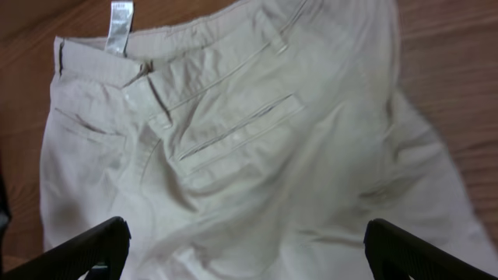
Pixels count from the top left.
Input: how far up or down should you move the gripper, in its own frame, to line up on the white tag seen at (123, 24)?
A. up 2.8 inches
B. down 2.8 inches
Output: A
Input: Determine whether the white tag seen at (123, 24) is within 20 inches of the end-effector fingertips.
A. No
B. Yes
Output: B
